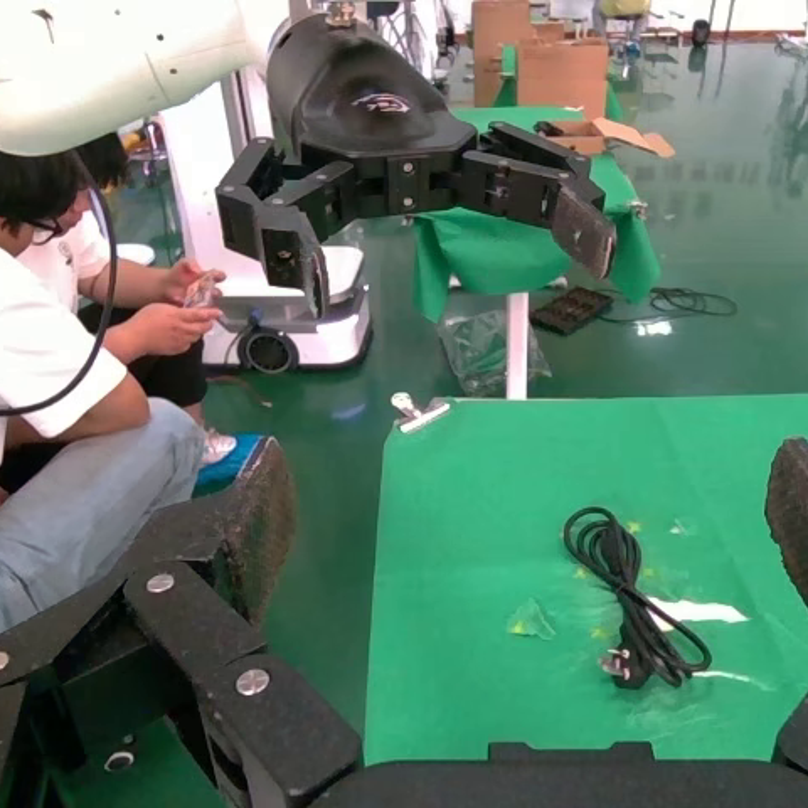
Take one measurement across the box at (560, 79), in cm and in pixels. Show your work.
Real span: about 29.2 cm
Opposite edges: (519, 79), (606, 79)
Span in the image = 606 - 519 = 87 px
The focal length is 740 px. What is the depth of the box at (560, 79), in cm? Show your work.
Depth = focal length * real span / span in the image = 740 * 29.2 / 87 = 248.4 cm
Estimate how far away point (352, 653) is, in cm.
153.8
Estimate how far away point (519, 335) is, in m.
2.03
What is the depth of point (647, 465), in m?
0.81
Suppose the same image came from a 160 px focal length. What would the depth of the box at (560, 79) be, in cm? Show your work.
Depth = focal length * real span / span in the image = 160 * 29.2 / 87 = 53.7 cm
